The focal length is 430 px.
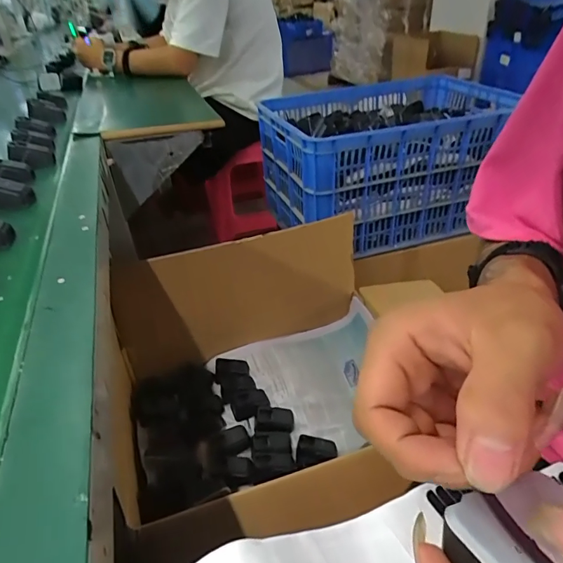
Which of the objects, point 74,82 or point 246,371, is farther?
point 74,82

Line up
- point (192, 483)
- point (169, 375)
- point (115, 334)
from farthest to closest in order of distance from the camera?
point (169, 375) → point (115, 334) → point (192, 483)

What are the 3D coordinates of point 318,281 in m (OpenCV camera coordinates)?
(0.075, 0.001, 0.881)

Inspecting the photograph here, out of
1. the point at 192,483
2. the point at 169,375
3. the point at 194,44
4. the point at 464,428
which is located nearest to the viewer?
the point at 464,428

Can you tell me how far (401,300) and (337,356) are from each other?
18.5cm

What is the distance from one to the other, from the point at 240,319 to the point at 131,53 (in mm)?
1109

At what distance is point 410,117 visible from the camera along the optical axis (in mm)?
1084

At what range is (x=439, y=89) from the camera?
3.850 ft

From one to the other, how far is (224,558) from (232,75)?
1497mm

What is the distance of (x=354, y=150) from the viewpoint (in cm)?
84.9

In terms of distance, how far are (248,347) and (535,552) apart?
30.83 inches

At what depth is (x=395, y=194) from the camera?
94.7 cm

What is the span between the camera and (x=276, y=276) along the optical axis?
0.84m

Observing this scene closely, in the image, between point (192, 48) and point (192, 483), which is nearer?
point (192, 483)

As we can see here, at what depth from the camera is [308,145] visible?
32.42 inches

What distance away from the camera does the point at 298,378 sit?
0.85 metres

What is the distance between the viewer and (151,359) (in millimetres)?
841

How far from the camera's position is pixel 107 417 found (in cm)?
64.8

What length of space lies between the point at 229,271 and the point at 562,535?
69.0cm

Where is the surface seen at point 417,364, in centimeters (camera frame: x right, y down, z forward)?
(5.7, 3.5, 18.0)

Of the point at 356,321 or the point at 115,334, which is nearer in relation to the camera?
the point at 115,334

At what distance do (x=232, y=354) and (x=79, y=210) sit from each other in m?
0.45

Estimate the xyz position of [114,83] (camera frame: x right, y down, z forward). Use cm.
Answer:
(-57.5, -68.2, 148.4)
